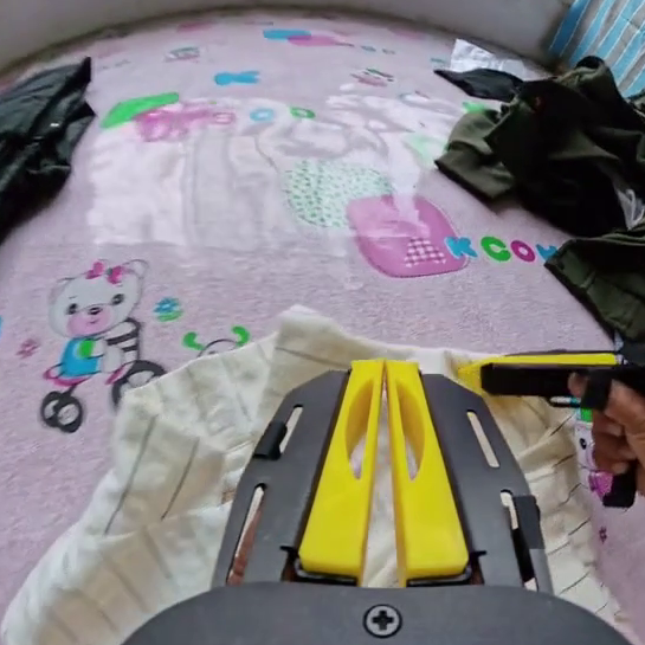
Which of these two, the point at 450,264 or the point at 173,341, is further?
the point at 450,264

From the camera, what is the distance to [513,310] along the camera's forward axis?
317mm

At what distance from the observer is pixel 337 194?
372mm

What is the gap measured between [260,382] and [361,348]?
81mm

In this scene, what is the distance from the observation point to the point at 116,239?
1.041ft

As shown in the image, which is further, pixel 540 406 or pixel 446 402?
pixel 540 406

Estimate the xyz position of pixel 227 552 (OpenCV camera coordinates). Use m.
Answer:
(-0.022, 0.048, 0.060)

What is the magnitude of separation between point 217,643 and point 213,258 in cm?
30.7

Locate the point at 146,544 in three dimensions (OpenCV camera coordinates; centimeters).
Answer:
(-11.9, 13.4, 16.7)

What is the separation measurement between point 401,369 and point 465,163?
428mm

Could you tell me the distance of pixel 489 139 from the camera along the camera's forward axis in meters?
0.374

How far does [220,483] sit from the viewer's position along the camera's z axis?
20.3cm

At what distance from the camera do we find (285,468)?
3.09 inches

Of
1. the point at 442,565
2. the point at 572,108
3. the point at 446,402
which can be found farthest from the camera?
the point at 572,108

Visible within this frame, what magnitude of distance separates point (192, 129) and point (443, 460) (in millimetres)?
522

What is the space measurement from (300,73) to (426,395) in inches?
27.30

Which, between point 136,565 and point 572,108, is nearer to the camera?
point 136,565

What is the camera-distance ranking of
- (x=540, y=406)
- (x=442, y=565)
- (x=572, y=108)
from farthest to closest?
(x=572, y=108) → (x=540, y=406) → (x=442, y=565)

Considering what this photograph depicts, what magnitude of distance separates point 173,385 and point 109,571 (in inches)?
5.42

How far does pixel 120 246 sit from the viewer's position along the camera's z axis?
0.312 m

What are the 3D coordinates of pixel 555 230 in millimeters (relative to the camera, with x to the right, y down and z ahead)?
(336, -149, 408)

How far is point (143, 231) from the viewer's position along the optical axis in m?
0.323

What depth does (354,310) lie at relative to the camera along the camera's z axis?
0.295 meters
